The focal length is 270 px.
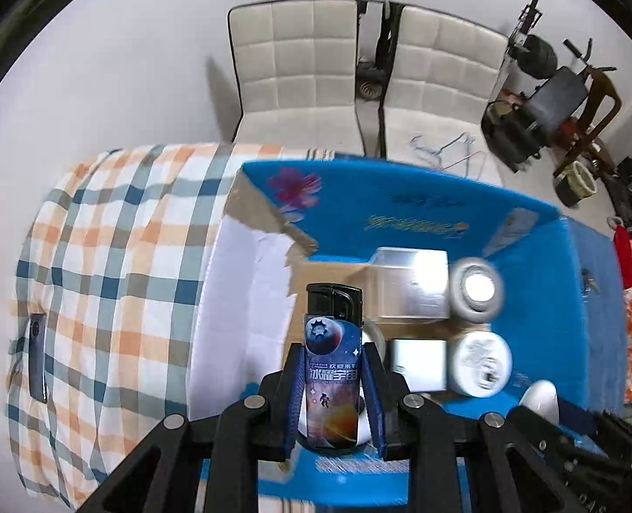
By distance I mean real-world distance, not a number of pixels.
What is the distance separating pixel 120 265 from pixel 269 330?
0.773 feet

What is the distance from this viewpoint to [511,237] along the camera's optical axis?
235mm

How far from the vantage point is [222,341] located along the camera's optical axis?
0.19 meters

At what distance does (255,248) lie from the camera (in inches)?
9.42

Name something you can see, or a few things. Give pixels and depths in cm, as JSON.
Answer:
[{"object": "slim glossy lighter", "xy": [333, 376], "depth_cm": 10.1}, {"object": "blue cardboard box", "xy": [417, 201], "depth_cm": 22.6}]

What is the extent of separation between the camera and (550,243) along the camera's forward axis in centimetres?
20.3

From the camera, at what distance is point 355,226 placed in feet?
0.84

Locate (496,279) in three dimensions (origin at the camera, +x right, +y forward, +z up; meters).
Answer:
(0.178, 0.222, -0.019)

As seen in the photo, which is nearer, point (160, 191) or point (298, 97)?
point (160, 191)

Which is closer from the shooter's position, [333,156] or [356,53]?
[333,156]

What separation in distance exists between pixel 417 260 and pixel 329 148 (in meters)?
0.63

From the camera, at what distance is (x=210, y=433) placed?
6.1 centimetres

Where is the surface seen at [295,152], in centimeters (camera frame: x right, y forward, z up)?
(-3.0, 35.7, 14.7)

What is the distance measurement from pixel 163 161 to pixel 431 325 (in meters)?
0.45

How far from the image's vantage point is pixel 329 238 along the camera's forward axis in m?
0.27

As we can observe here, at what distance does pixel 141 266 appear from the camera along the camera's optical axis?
0.29 metres

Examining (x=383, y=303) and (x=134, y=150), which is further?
(x=134, y=150)

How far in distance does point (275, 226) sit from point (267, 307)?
7.7cm
